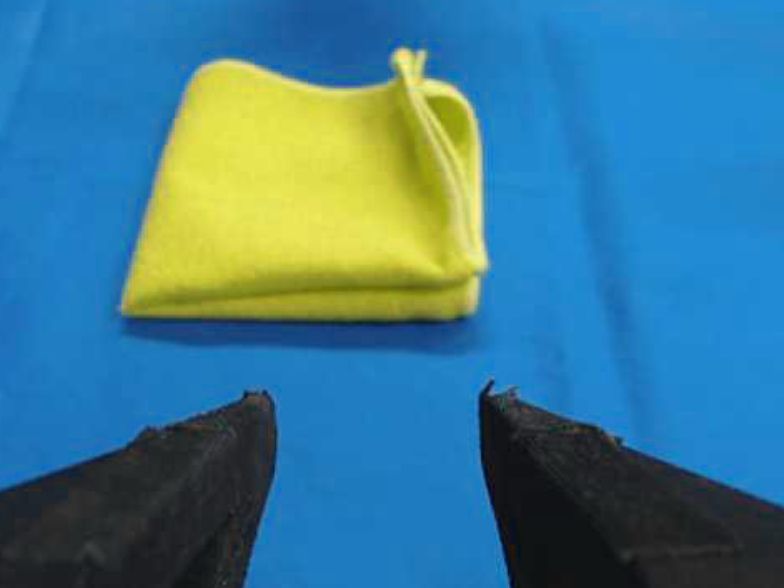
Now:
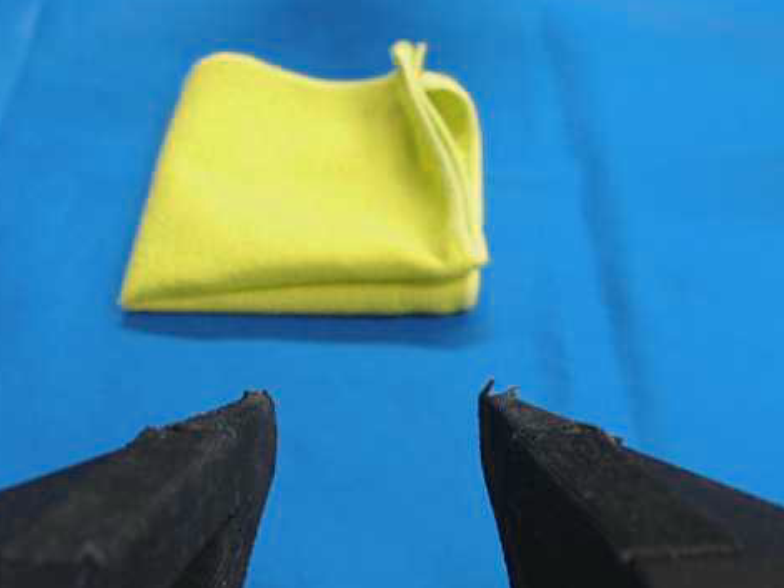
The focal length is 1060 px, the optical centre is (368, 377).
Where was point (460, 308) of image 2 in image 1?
[460, 315]
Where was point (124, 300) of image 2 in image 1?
[124, 307]
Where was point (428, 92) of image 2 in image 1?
[428, 99]
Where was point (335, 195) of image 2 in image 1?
[335, 201]
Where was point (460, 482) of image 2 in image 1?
[459, 486]
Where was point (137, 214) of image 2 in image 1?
[137, 220]
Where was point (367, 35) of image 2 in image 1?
[366, 40]
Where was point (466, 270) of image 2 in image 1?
[466, 277]
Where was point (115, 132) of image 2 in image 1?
[116, 139]
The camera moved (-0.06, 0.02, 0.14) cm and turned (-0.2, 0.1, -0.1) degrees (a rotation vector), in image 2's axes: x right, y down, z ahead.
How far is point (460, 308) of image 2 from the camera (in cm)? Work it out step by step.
Same point in image 1: (460, 315)
Lens distortion: small
Without the rotation = (460, 315) rotated by (0.2, -0.1, 0.1) degrees = (458, 311)
Shift in y = 311 - 308 = 3 px, too small to triangulate
Estimated depth ~ 40.8 cm
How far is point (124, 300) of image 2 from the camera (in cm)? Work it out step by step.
Same point in image 1: (124, 307)
Lens distortion: small
Without the rotation = (124, 307) rotated by (0.2, -0.1, 0.1) degrees = (122, 303)
Shift in y = 303 - 300 = 3 px, too small to triangulate
Estimated depth ~ 41.3 cm
